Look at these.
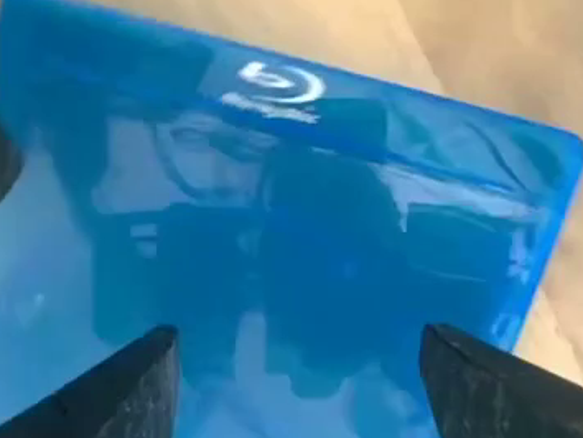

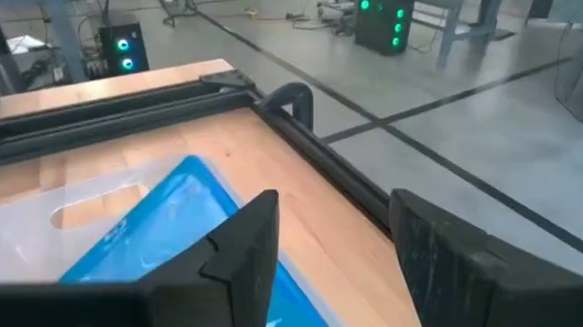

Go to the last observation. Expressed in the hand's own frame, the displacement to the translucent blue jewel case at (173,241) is 8.2 centimetres to the left, 5.9 centimetres down and 6.7 centimetres forward.
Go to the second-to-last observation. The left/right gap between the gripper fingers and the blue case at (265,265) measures 0.6 centimetres to the left.
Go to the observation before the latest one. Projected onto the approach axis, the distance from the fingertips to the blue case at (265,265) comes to 2.4 centimetres.
